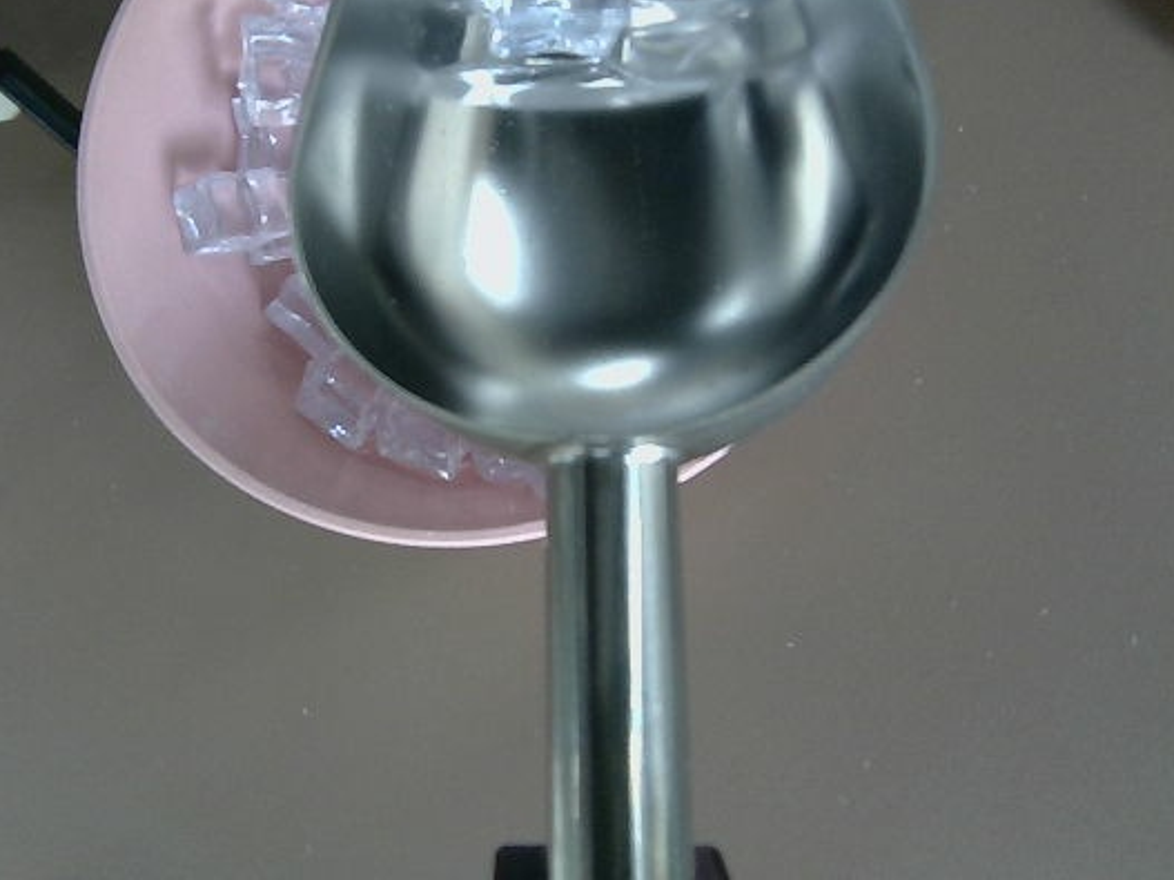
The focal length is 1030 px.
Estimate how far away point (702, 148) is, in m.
0.124
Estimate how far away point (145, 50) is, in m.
0.266
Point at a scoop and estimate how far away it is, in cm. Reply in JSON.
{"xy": [602, 261], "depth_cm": 12.0}
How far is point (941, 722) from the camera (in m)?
0.274
